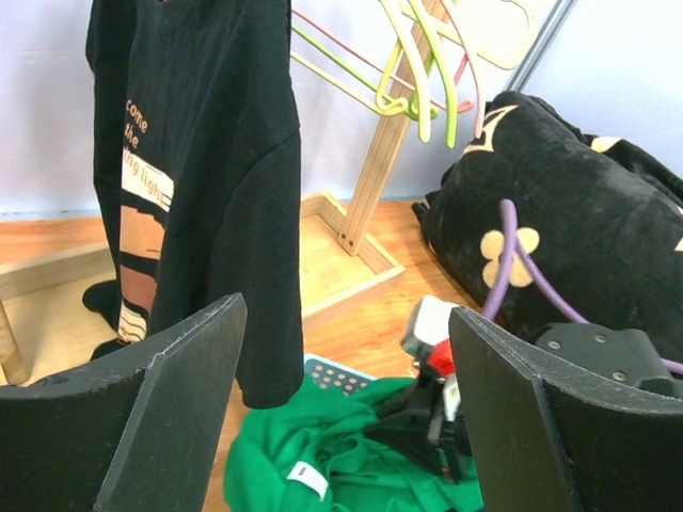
> With the gripper held still, toward which side of the image should the t-shirt at pixel (209, 186) be moved to come in line with it?
(a) left
(b) right
b
> Picture-wise, does getting the green garment at pixel (316, 431) to the t-shirt at pixel (209, 186) require moving it down or up?
(a) up
(b) down
a
> The green garment at pixel (316, 431) left or right of gripper?
(a) left
(b) right
a
> would the green garment at pixel (316, 431) travel farther from the camera or closer to it on its way to the t-shirt at pixel (209, 186)?
(a) closer
(b) farther
a
